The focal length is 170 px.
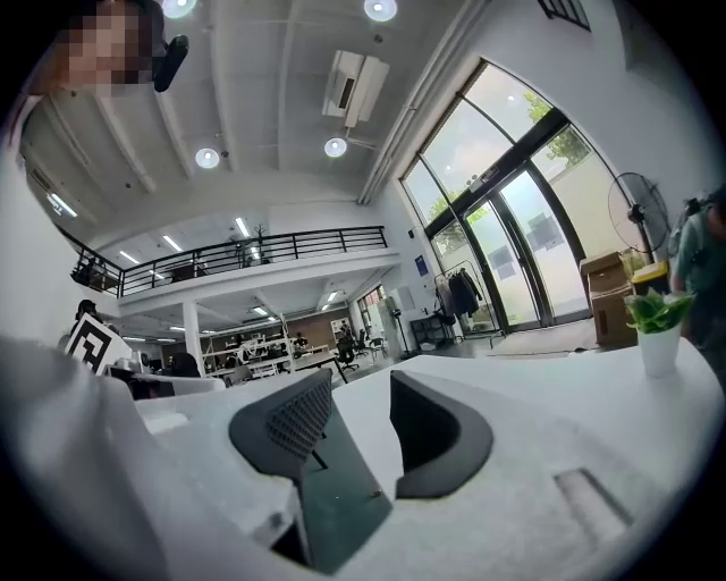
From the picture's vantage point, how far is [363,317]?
23.261 feet

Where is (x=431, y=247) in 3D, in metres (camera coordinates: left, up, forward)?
(-1.760, 0.940, 3.907)

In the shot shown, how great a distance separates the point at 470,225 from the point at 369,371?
13.327 ft

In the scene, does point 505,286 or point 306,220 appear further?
point 306,220

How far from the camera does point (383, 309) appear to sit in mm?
5179

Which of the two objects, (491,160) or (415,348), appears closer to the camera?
(491,160)

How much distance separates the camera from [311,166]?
15.282ft

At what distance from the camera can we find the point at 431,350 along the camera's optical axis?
3591mm

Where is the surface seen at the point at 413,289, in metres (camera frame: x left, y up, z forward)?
(-1.465, -0.081, 4.466)

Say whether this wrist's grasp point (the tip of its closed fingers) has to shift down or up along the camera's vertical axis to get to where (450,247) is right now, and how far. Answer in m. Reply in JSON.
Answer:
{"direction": "up", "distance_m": 0.915}

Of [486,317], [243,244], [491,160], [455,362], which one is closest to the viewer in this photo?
[455,362]

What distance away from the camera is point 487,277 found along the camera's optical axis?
2779mm

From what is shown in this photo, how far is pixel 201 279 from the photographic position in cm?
302.1

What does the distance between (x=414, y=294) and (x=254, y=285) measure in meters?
3.93

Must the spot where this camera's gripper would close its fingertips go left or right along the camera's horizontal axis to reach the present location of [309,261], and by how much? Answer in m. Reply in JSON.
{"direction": "left", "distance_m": 1.146}

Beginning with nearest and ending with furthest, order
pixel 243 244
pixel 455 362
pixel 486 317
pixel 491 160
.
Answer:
pixel 455 362
pixel 491 160
pixel 486 317
pixel 243 244

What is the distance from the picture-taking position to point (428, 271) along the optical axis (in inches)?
152.03

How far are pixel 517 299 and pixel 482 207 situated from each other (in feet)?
5.75

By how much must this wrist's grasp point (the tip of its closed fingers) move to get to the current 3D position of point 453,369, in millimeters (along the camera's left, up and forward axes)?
(-402, -292, 518)

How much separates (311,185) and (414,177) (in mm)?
3108

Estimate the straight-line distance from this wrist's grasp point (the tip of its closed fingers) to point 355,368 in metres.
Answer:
5.42

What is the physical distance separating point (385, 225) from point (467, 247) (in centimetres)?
270.6

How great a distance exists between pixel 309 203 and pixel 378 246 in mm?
2497

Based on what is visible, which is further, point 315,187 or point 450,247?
point 315,187

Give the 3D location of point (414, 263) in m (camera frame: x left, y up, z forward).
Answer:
(-1.428, 0.589, 4.243)

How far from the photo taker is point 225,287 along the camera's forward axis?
323.6 centimetres

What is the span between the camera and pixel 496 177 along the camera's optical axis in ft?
7.00
